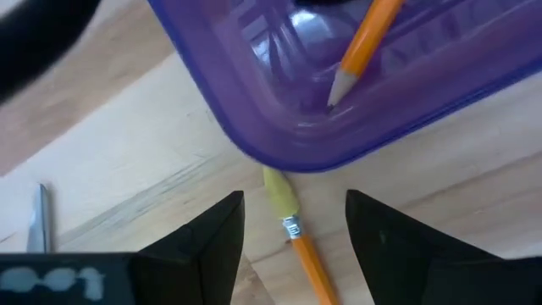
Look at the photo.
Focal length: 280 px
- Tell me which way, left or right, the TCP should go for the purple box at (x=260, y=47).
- It's left for the purple box.
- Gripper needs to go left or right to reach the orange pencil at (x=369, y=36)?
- Looks like right.
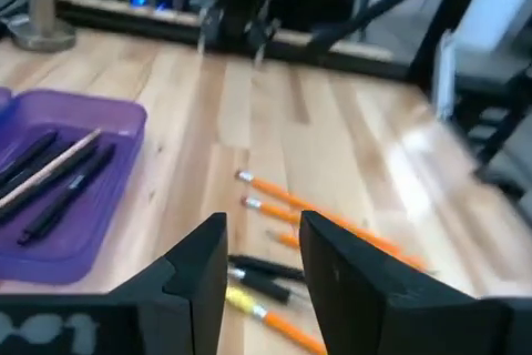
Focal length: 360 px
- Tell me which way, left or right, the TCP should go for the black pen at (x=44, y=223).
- It's left for the black pen at (x=44, y=223).
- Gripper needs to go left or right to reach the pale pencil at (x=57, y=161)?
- Looks like left.
